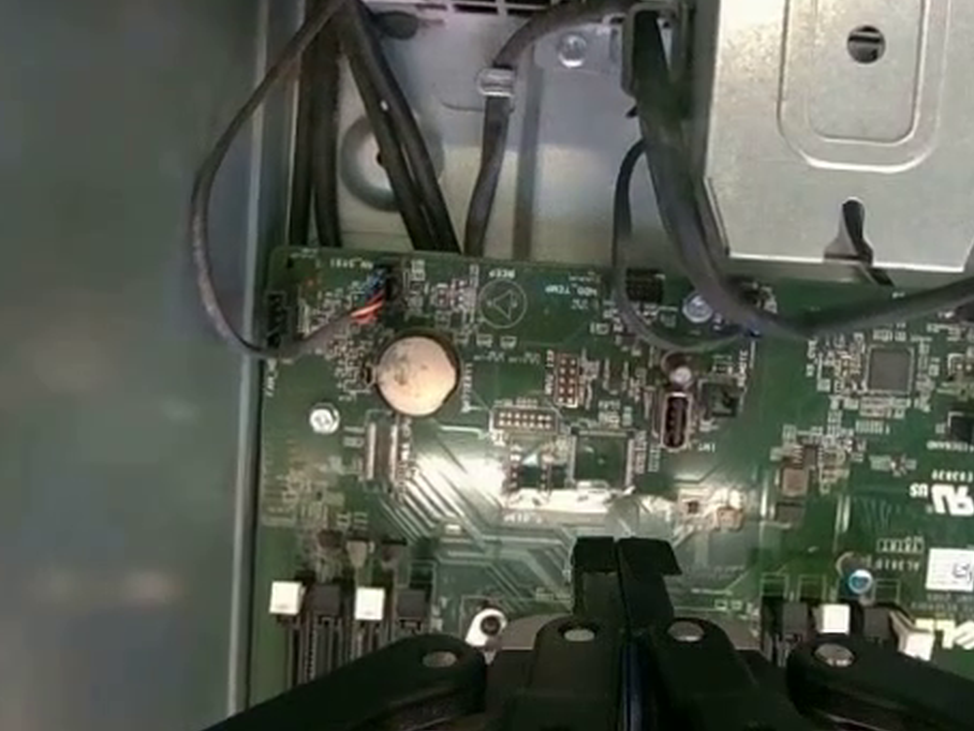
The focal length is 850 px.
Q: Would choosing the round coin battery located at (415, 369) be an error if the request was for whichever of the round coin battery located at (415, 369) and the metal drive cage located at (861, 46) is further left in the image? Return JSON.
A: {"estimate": "no"}
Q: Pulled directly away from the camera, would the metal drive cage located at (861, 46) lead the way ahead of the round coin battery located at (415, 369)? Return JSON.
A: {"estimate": "no"}
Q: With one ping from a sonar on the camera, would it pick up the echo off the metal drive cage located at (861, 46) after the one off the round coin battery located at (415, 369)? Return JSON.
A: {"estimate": "no"}
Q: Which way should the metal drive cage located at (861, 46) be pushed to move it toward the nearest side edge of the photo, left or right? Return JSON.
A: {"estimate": "right"}
